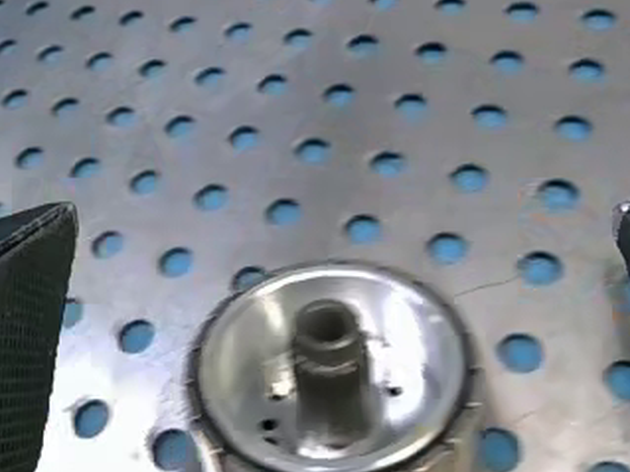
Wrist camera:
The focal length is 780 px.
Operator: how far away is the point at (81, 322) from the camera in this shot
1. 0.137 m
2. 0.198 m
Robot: 1. 0.137 m
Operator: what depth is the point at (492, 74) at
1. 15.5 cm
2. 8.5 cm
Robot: 1. 15.5 cm
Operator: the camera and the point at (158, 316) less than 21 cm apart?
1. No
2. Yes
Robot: 2. Yes
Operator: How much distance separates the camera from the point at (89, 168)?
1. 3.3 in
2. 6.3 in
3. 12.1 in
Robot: 2. 6.3 in
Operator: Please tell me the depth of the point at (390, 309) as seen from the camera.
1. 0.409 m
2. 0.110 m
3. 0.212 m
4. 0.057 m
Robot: 2. 0.110 m
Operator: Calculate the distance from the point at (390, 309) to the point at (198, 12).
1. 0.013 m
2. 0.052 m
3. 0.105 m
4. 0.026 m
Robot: 3. 0.105 m
